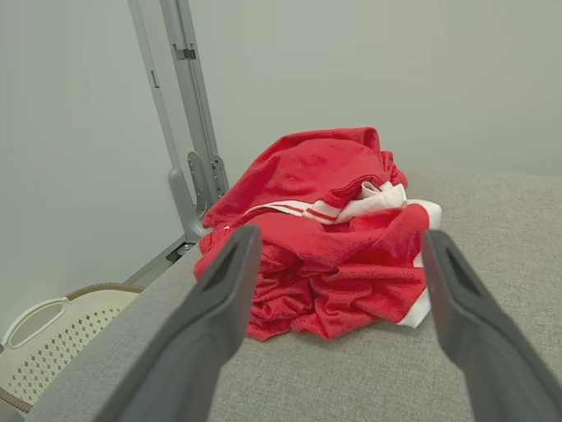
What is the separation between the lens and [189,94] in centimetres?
95.4

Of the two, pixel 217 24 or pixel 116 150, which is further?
pixel 217 24

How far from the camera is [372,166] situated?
1.093 ft

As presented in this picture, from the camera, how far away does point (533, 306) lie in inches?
10.10

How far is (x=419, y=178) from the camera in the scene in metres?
0.47

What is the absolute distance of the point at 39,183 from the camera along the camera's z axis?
0.67 m

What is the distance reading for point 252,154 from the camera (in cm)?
97.4

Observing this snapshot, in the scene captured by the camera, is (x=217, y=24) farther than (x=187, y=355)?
Yes

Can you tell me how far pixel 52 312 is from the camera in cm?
69.5

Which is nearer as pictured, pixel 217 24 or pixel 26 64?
pixel 26 64

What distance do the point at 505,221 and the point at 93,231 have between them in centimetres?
68.2

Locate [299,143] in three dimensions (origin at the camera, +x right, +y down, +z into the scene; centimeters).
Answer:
(1.9, -6.7, 39.7)

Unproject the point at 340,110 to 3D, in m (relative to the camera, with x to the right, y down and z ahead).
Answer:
(0.125, -0.209, 0.826)

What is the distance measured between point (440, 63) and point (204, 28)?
0.50m

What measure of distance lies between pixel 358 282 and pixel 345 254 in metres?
0.02

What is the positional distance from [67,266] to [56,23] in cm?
39.4

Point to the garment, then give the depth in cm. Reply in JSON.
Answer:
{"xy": [321, 254], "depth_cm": 25.1}

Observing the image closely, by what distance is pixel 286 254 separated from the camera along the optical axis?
0.26 meters
